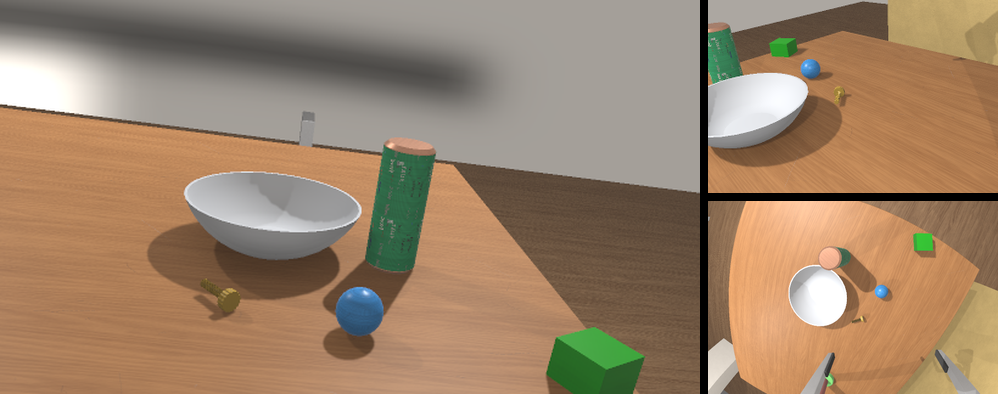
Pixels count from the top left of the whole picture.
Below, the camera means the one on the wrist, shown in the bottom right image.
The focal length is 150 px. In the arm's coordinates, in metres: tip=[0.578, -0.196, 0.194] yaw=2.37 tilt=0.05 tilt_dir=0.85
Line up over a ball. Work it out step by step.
Ball: at (881, 291)
Spot straight below the gripper: (878, 290)
Offset right in the image: about 0.008 m
Offset up in the image: about -0.003 m
Image right, in the arm's axes = (cos(yaw), sin(yaw)) = (cos(2.37), sin(2.37)) = (-0.717, 0.697)
Image up, in the arm's axes = (-sin(yaw), cos(yaw)) = (-0.697, -0.717)
Move = offset right * image right + offset up * image up = 0.008 * (-0.717, 0.697) + (-0.003) * (-0.697, -0.717) = (-0.004, 0.008) m
Goal = tip + move = (0.578, -0.196) + (-0.004, 0.008) = (0.574, -0.188) m
Distance to move = sqrt((-0.004)^2 + 0.008^2) = 0.009 m
Lined up already (within 0.02 m)? 0.009 < 0.02, so yes
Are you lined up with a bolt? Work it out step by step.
Bolt: at (857, 320)
Spot straight below the gripper: (878, 290)
Offset right in the image: about -0.068 m
Offset up in the image: about -0.102 m
Image right, in the arm's axes = (cos(yaw), sin(yaw)) = (cos(2.37), sin(2.37)) = (-0.717, 0.697)
Image up, in the arm's axes = (-sin(yaw), cos(yaw)) = (-0.697, -0.717)
Move = offset right * image right + offset up * image up = -0.068 * (-0.717, 0.697) + (-0.102) * (-0.697, -0.717) = (0.120, 0.026) m
Goal = tip + move = (0.578, -0.196) + (0.120, 0.026) = (0.698, -0.170) m
Distance to move = sqrt(0.120^2 + 0.026^2) = 0.123 m
Lined up (within 0.02 m)? 0.123 >= 0.02, so no
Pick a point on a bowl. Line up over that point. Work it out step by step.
Bowl: at (817, 295)
Spot straight below the gripper: (878, 290)
Offset right in the image: about -0.193 m
Offset up in the image: about -0.016 m
Image right, in the arm's axes = (cos(yaw), sin(yaw)) = (cos(2.37), sin(2.37)) = (-0.717, 0.697)
Image up, in the arm's axes = (-sin(yaw), cos(yaw)) = (-0.697, -0.717)
Move = offset right * image right + offset up * image up = -0.193 * (-0.717, 0.697) + (-0.016) * (-0.697, -0.717) = (0.150, -0.123) m
Goal = tip + move = (0.578, -0.196) + (0.150, -0.123) = (0.728, -0.319) m
Distance to move = sqrt(0.150^2 + (-0.123)^2) = 0.194 m
Lined up already (within 0.02 m)? 0.194 >= 0.02, so no
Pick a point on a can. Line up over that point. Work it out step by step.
Can: at (833, 257)
Spot straight below the gripper: (878, 290)
Offset right in the image: about -0.093 m
Offset up in the image: about 0.098 m
Image right, in the arm's axes = (cos(yaw), sin(yaw)) = (cos(2.37), sin(2.37)) = (-0.717, 0.697)
Image up, in the arm's axes = (-sin(yaw), cos(yaw)) = (-0.697, -0.717)
Move = offset right * image right + offset up * image up = -0.093 * (-0.717, 0.697) + 0.098 * (-0.697, -0.717) = (-0.002, -0.135) m
Goal = tip + move = (0.578, -0.196) + (-0.002, -0.135) = (0.576, -0.331) m
Distance to move = sqrt((-0.002)^2 + (-0.135)^2) = 0.135 m
Lined up already (within 0.02 m)? 0.135 >= 0.02, so no
